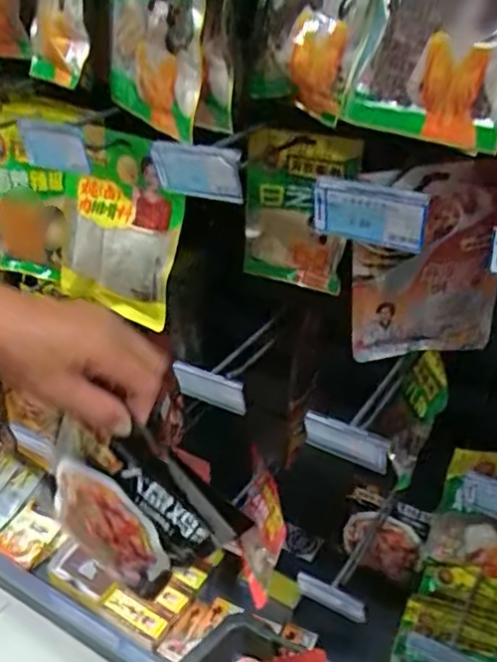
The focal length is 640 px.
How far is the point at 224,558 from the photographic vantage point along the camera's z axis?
114.7 centimetres

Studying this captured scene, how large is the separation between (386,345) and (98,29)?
43.7cm

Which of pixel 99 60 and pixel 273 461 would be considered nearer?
pixel 99 60

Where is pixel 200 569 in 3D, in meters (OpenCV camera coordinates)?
(-0.089, 0.444, 1.139)

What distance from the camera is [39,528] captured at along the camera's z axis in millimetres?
1217

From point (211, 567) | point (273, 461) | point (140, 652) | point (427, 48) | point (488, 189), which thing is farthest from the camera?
point (211, 567)

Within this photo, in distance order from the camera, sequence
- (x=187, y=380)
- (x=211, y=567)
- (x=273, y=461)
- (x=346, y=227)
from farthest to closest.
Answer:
1. (x=211, y=567)
2. (x=273, y=461)
3. (x=187, y=380)
4. (x=346, y=227)

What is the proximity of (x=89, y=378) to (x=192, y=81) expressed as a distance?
11.57 inches

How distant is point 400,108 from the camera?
47.5 cm

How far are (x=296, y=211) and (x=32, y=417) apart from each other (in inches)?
26.84

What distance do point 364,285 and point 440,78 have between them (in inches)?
9.89

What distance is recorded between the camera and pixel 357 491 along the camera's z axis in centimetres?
96.3

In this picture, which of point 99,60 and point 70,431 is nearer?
point 70,431

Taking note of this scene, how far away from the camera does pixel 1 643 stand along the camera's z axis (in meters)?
1.290

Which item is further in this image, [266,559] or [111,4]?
[266,559]

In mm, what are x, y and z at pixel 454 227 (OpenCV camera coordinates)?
(193, -95, 633)

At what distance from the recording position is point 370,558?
39.39 inches

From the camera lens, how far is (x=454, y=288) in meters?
0.650

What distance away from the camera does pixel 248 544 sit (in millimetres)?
943

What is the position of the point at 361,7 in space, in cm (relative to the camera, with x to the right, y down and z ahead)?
(8.7, -25.4, 54.6)

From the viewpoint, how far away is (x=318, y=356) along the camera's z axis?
33.84 inches

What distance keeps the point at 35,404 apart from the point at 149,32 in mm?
748

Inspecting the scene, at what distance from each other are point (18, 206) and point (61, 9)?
248mm
